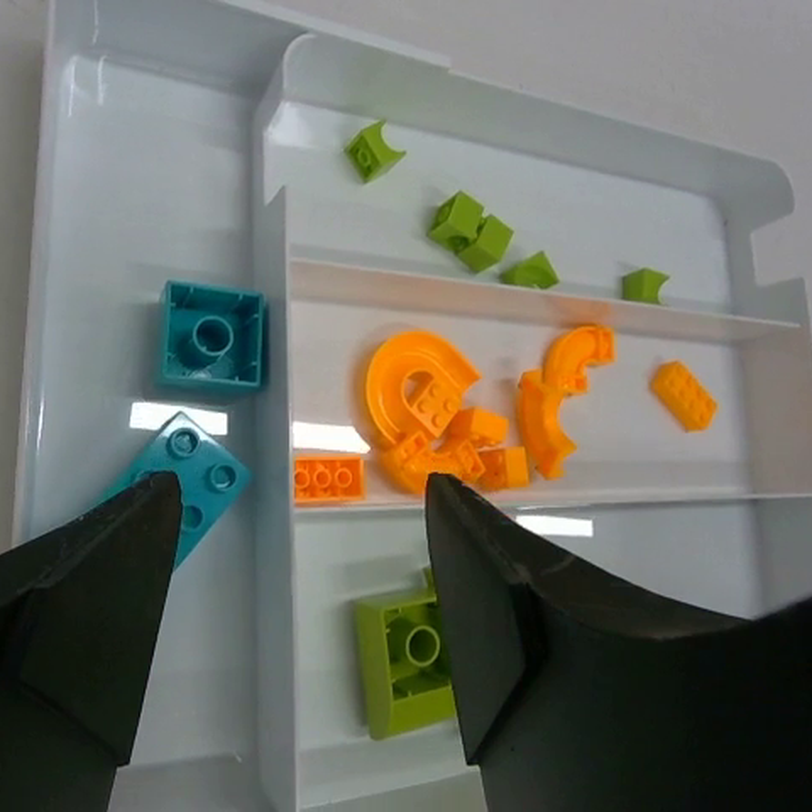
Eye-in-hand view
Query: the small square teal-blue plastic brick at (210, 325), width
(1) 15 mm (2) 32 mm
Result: (2)
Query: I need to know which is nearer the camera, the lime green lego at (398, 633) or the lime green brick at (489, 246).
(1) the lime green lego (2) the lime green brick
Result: (1)
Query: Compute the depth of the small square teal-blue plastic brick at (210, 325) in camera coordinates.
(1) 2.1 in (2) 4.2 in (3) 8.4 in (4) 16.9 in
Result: (3)
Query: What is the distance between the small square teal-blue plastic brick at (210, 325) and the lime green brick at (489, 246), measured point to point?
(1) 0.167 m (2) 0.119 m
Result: (2)
